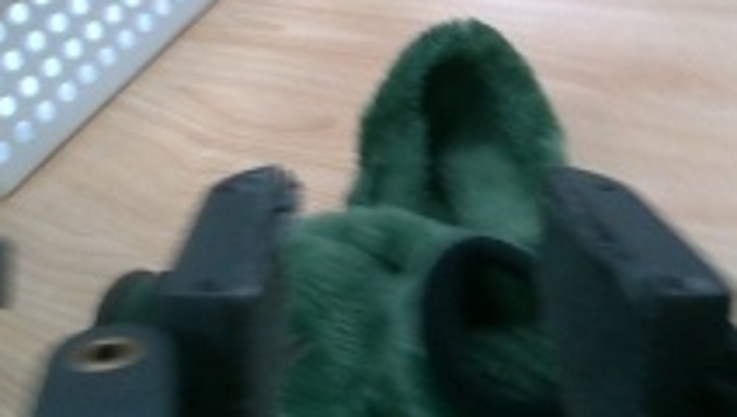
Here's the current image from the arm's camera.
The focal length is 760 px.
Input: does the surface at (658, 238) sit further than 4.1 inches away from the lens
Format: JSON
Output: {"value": false}
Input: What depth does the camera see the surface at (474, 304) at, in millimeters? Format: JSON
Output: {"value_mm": 208}
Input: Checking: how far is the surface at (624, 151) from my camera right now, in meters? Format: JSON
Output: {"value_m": 0.28}
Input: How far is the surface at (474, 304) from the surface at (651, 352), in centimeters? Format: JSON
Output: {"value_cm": 14}
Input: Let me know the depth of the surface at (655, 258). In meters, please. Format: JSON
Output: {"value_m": 0.08}
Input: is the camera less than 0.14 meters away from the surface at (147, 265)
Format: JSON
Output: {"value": false}
